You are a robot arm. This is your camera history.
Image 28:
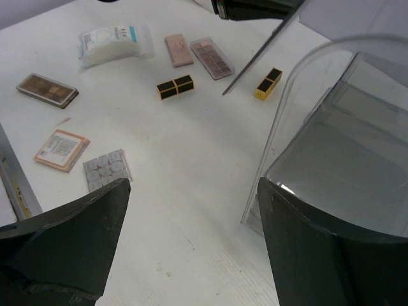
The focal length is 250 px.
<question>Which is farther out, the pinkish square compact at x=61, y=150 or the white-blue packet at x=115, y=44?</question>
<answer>The white-blue packet.</answer>
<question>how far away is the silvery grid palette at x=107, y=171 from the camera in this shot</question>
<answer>0.425 m.</answer>
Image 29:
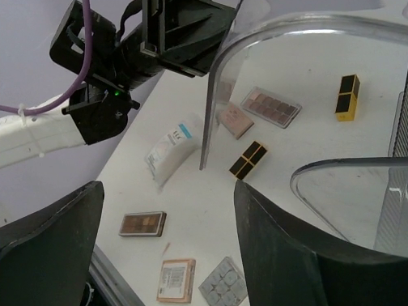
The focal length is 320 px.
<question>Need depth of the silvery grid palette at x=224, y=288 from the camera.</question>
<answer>0.487 m.</answer>
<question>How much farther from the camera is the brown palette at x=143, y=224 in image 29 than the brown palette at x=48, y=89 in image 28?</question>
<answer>0.149 m.</answer>
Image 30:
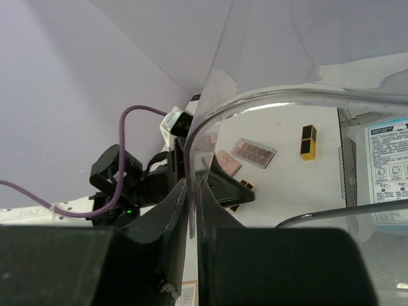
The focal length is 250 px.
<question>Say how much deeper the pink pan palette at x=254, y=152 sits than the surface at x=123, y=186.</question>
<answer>0.250 m.</answer>
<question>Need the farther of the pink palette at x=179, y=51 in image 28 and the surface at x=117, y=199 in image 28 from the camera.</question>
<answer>The pink palette at x=179, y=51 in image 28.</answer>
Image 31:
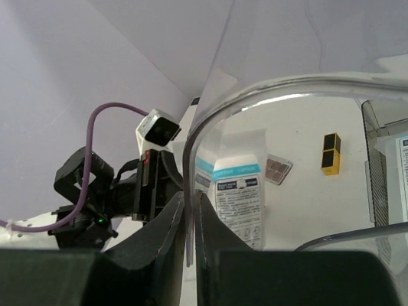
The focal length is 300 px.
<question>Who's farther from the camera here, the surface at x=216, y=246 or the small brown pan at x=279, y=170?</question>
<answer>The small brown pan at x=279, y=170.</answer>
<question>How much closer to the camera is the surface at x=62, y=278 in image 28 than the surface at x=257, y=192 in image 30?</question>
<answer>0.479 m.</answer>
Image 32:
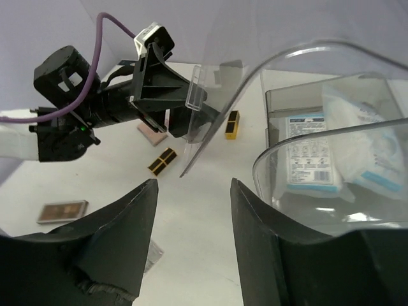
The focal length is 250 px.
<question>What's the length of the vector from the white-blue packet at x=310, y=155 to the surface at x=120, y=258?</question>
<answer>0.309 m.</answer>
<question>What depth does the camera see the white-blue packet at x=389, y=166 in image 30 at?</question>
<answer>0.256 m.</answer>
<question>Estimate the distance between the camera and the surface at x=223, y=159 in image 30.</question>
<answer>0.690 m.</answer>
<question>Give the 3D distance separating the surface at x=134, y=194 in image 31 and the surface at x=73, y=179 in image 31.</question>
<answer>0.086 m.</answer>
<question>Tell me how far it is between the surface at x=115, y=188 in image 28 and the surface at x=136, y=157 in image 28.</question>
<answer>0.329 m.</answer>
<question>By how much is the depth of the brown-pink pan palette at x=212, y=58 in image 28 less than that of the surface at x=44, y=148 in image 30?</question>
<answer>0.209 m.</answer>
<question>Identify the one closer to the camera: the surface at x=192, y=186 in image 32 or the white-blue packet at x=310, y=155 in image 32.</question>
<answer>The white-blue packet at x=310, y=155 in image 32.</answer>
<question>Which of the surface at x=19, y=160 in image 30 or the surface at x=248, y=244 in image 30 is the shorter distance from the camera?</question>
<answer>The surface at x=248, y=244 in image 30.</answer>
